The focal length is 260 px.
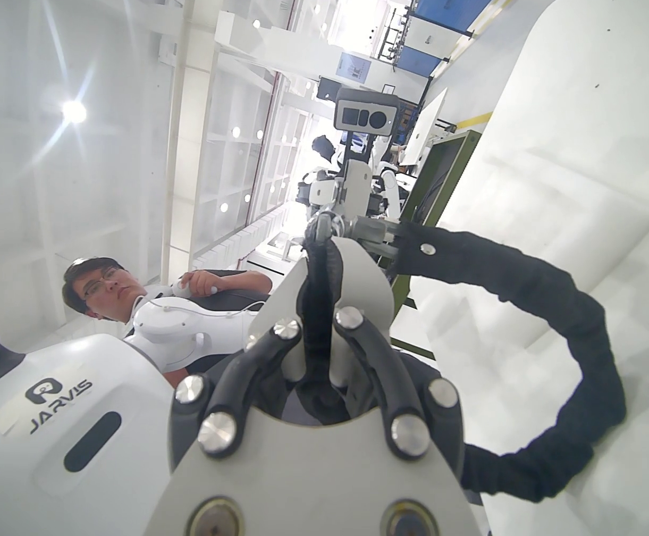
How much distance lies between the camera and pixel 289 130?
5.919m

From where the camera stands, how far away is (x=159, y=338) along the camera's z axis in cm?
45.9

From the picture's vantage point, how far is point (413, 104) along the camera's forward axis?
189.63 inches

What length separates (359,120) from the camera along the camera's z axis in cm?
25.7

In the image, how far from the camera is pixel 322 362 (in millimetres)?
113

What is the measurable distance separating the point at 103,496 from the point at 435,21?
18.247ft

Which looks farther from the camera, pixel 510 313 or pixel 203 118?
pixel 203 118

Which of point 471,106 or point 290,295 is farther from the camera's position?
point 471,106

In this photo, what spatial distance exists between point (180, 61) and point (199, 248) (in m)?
3.188

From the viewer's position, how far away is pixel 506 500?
0.207 meters

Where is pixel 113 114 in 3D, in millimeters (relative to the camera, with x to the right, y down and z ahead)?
(-2733, -1993, 3010)

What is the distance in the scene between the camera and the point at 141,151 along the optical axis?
3.571 meters

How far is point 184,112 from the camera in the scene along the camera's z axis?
3.683 metres

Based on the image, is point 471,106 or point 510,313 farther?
point 471,106

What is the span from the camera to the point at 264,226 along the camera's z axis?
620.0 centimetres

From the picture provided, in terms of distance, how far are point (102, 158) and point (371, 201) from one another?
4.357 meters

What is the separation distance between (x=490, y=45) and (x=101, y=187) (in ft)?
17.653

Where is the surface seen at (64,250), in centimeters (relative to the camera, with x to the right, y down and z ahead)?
(-342.1, -22.9, 306.4)

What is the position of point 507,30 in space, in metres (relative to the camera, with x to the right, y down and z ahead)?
(2.014, -2.606, 2.547)

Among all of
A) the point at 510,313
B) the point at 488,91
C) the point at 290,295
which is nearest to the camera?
the point at 290,295

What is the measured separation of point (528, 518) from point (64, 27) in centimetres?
436.6

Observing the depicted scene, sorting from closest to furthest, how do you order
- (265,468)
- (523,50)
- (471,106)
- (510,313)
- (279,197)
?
(265,468), (510,313), (523,50), (471,106), (279,197)

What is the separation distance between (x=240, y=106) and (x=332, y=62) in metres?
1.877
